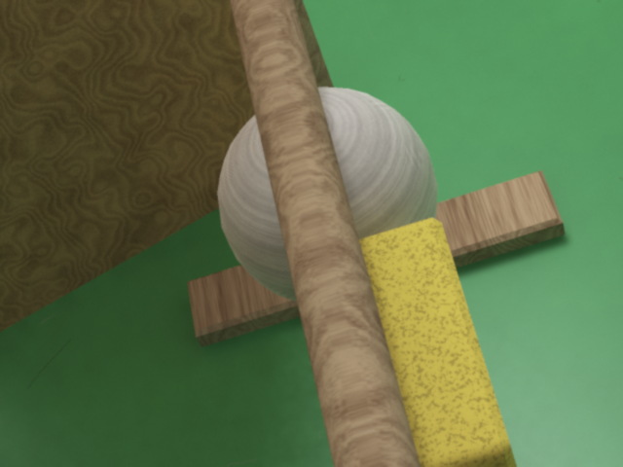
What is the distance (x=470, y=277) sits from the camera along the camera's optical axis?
561 millimetres

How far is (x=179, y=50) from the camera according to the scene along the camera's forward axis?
548mm

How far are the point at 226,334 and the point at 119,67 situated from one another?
120 mm

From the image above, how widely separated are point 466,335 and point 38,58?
9.97 inches

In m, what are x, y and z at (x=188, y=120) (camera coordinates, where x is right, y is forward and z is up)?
(-0.053, 0.575, 0.048)

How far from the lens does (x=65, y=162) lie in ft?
1.837

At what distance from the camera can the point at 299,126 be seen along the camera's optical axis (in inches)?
13.77

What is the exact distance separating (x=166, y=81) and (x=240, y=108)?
0.042 metres

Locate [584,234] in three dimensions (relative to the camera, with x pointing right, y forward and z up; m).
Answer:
(0.113, 0.559, -0.001)

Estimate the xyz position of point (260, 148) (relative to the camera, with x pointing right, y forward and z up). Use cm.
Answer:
(-1.5, 38.6, 2.4)

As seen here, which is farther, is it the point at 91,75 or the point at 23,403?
the point at 23,403

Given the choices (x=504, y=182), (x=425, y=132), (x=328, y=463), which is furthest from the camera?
(x=425, y=132)

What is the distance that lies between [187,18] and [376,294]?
22.7 cm

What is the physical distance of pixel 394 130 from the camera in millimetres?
390

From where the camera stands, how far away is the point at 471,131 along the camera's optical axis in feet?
1.994

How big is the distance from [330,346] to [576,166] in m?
0.301

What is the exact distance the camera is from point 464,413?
32.0cm

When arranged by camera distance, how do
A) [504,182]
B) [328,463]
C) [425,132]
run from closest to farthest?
[328,463], [504,182], [425,132]

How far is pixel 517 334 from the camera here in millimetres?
539

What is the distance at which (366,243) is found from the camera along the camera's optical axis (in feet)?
1.173

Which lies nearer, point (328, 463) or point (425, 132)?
point (328, 463)

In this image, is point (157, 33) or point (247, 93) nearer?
point (157, 33)

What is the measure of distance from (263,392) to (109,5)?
0.550 feet
